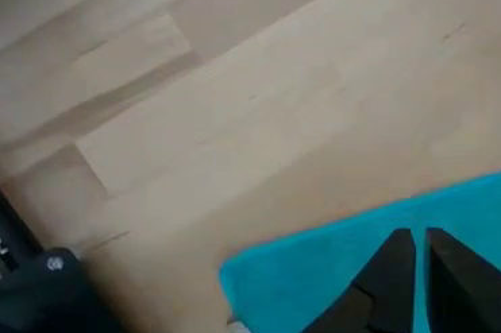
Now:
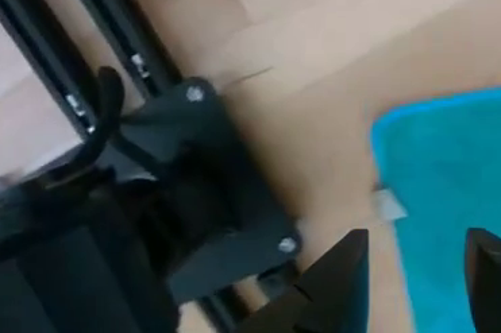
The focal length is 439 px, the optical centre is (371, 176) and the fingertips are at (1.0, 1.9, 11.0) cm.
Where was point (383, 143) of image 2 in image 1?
[231, 282]
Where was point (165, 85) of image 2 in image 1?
[24, 259]
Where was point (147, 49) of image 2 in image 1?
[7, 228]
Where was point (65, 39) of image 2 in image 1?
out of view
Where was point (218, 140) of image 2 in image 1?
[77, 302]
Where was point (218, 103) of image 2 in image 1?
[78, 268]
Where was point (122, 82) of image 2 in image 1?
out of view
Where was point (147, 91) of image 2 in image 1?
[5, 266]
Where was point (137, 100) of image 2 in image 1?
out of view
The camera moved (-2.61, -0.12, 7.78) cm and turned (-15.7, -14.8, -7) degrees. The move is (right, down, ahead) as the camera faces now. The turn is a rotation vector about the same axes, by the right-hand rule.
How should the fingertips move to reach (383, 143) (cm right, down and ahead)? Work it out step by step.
Match in image 1: (231, 282)
Lens distortion: small
Corrected for the turn = (231, 282) rotated by (15.7, 14.8, 7) degrees = (347, 147)
Parallax in x = 347 - 383 = -36 px
Pixels from centre = 347 - 371 = -24 px
Depth = (focal length · move right - pixels from centre · move ahead) / parallax = (439 · (-2.61) - (-24) · 7.78) / (-36) = (-1145.79 - (-186.72)) / (-36) = -959.07 / (-36) = 26.6 cm
Right of the camera = (x - centre x) · depth / focal length = (383 - 371) · 26.6 / 439 = 0.7 cm
Down from the camera = (y - centre y) · depth / focal length = (143 - 176) · 26.6 / 439 = -2.0 cm
Offset = (right, down, depth) - fingertips = (0.7, -2.0, 26.6) - (1.0, 1.9, 11.0) = (-0.3, -3.9, 15.6) cm
If I closed now, would that point be between the fingertips? no
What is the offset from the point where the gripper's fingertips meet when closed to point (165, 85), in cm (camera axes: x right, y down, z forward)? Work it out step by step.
Match in image 1: (24, 259)
Lens distortion: small, but there's too little parallax to triangulate reliably
Estimated depth ≈ 25.7 cm
Right of the camera ≈ -12.2 cm
Down from the camera ≈ -5.4 cm
Offset = (right, down, depth) - fingertips = (-12.2, -5.4, 25.7) - (1.0, 1.9, 11.0) = (-13.2, -7.3, 14.7) cm
If I closed now, would that point be between the fingertips? no
